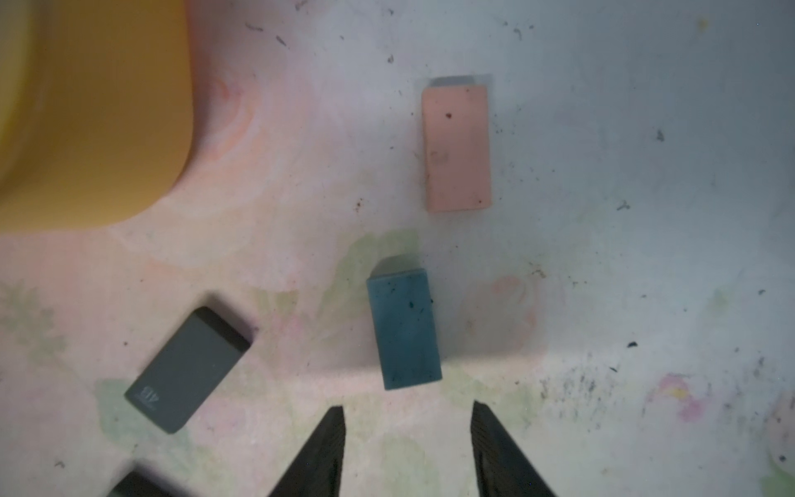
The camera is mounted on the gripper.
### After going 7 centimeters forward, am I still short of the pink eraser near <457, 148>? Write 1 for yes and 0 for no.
0

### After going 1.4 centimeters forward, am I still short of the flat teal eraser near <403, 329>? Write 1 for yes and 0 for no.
1

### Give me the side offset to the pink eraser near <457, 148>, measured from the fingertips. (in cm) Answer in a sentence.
I need to move sideways to line up with the pink eraser near <457, 148>, and the move is 2.2 centimeters right.

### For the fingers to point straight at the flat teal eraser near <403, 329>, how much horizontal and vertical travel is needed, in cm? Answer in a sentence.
Along its own axes, the gripper should go toward the flat teal eraser near <403, 329> by 0.1 centimeters right and 1.2 centimeters up.

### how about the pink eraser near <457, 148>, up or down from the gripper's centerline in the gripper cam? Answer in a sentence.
To face the pink eraser near <457, 148> head-on, the arm should shift in its camera frame up.

